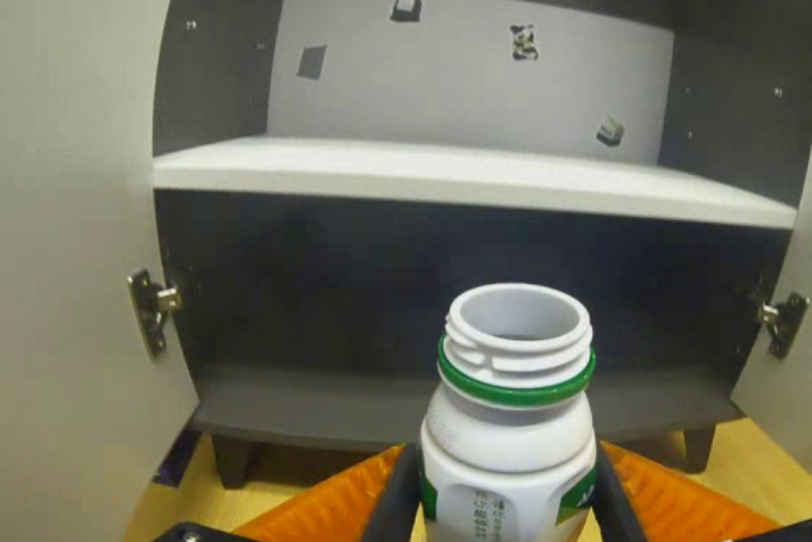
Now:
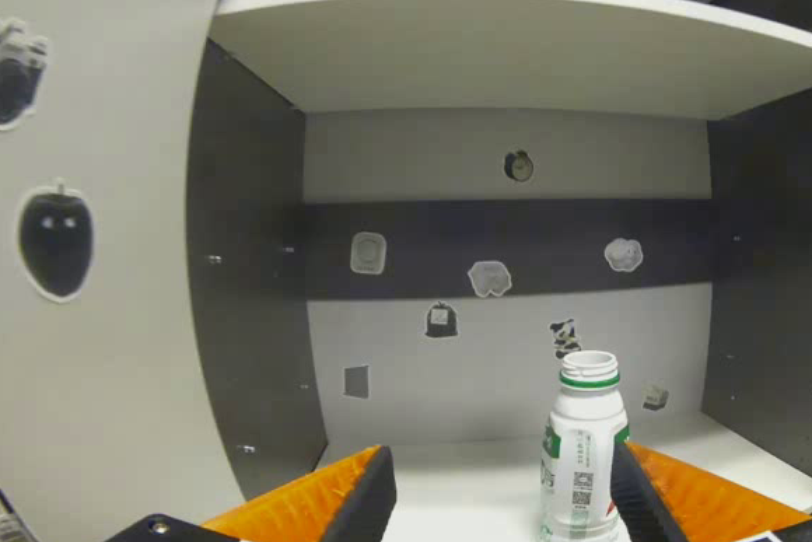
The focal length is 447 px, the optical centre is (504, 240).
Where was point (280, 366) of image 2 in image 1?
[251, 4]
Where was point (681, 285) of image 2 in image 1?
[642, 23]
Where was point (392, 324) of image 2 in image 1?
[360, 9]
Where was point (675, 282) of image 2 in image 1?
[637, 19]
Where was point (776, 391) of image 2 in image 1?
[732, 111]
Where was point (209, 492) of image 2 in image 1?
out of view
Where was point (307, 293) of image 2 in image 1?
out of view
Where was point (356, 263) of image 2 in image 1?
out of view
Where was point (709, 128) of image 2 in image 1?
out of view
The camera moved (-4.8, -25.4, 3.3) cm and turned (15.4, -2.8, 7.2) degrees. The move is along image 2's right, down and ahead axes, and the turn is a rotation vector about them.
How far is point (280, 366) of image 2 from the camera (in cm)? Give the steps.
In image 1: (251, 4)
Lens distortion: too large to triangulate
Depth by eye ≈ 34.8 cm
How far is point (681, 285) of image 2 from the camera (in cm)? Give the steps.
In image 1: (642, 23)
Lens distortion: too large to triangulate
Depth by eye ≈ 52.1 cm
